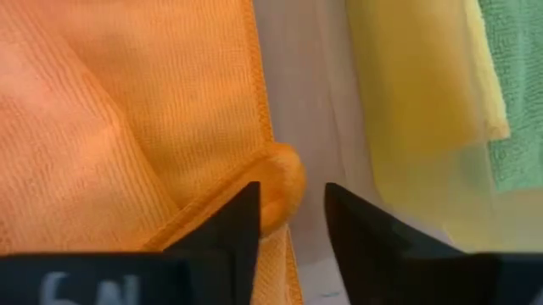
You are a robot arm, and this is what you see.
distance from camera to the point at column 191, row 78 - 13 centimeters
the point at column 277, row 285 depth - 12 centimeters
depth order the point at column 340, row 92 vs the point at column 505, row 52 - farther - the point at column 340, row 92
